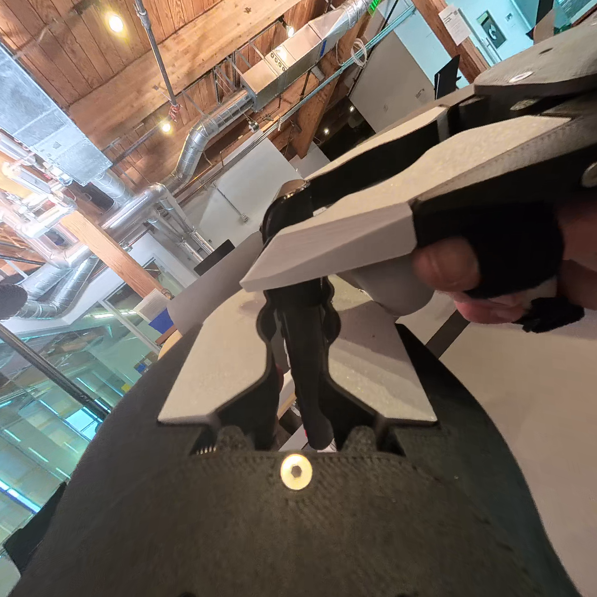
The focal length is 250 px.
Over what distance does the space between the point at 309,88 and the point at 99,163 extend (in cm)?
436.7

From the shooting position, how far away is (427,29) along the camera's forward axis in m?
4.545

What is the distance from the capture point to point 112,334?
15.869 feet

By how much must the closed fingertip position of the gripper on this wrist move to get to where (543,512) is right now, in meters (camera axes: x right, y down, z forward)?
(0.191, 0.178, 0.053)

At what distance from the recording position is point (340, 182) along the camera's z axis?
4.76 inches

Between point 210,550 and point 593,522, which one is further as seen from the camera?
point 593,522

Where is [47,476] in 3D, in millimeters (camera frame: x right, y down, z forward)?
(-4344, 3084, 4339)

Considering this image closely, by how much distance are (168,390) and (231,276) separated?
0.459 m

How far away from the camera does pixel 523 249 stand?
7.3 cm

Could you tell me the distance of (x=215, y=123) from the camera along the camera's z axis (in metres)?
2.882

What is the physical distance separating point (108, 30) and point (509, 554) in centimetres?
355.4

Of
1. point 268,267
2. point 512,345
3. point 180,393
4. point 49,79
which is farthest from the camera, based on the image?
point 49,79

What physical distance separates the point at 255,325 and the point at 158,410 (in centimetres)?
3.9

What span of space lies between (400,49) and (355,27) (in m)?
1.514

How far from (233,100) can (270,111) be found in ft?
3.671

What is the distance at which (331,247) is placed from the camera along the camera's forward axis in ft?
0.255

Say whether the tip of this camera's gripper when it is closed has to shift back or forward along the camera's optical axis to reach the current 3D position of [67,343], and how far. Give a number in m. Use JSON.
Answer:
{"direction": "forward", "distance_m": 4.030}

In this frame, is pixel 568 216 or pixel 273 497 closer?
pixel 273 497

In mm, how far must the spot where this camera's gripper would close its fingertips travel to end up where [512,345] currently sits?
338

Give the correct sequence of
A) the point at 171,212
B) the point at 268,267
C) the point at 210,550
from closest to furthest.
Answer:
1. the point at 210,550
2. the point at 268,267
3. the point at 171,212

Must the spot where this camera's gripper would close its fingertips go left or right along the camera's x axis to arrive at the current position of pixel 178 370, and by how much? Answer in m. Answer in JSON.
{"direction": "left", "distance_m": 0.036}

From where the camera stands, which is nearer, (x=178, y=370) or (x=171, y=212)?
(x=178, y=370)

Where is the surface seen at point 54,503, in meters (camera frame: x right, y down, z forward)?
(-0.834, 0.702, 0.856)

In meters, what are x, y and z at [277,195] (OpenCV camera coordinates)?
(-0.008, -0.041, 0.099)

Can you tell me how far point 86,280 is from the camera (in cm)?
341.3

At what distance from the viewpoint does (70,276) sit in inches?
116.41

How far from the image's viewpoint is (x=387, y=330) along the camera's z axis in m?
0.089
